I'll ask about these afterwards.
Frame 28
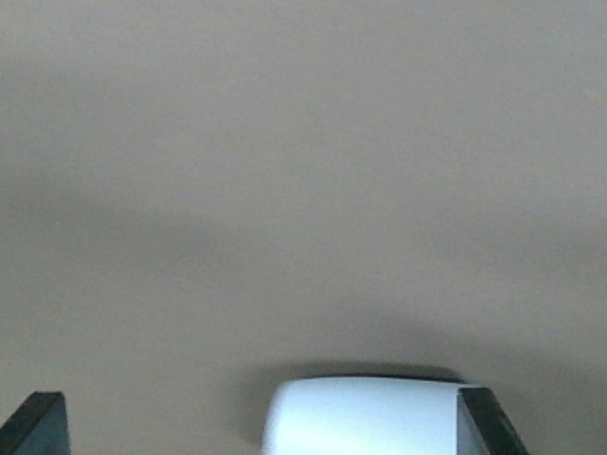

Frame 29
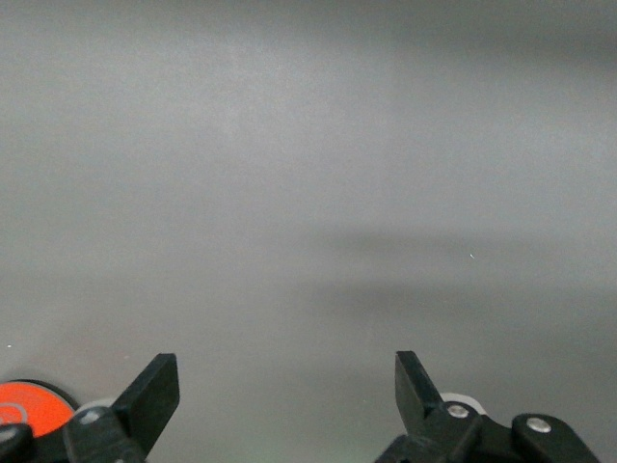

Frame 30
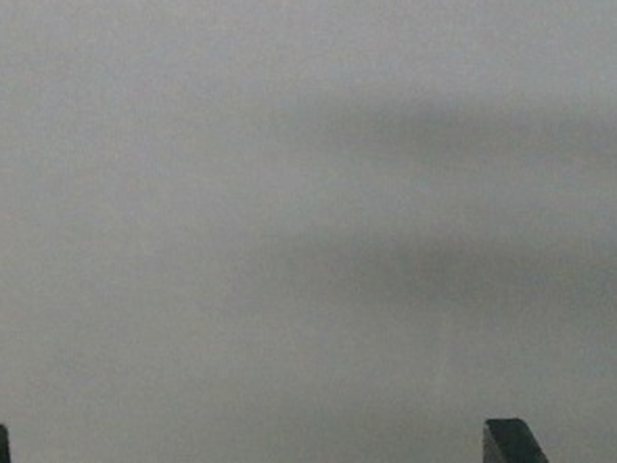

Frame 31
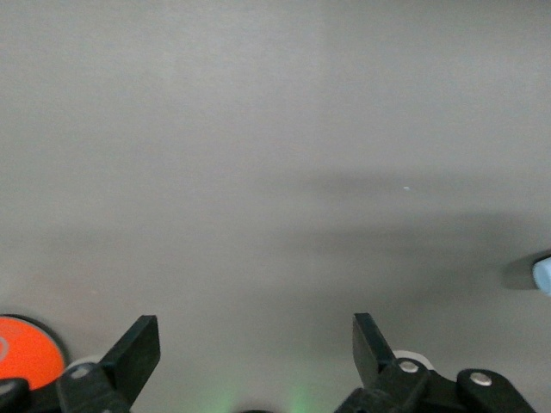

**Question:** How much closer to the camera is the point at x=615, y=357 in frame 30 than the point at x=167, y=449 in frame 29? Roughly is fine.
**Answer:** 9 centimetres

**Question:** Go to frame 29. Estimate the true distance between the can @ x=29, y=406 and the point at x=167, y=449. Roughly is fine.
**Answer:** 22 centimetres

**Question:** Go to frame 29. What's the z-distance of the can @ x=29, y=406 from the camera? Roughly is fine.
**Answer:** 57 centimetres

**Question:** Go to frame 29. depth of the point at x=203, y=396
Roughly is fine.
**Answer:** 60 centimetres

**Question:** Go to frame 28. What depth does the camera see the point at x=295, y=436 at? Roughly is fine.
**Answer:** 35 centimetres

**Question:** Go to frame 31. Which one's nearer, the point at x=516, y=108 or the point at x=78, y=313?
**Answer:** the point at x=516, y=108

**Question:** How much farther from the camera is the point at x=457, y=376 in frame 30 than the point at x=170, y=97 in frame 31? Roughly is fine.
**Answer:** 7 centimetres

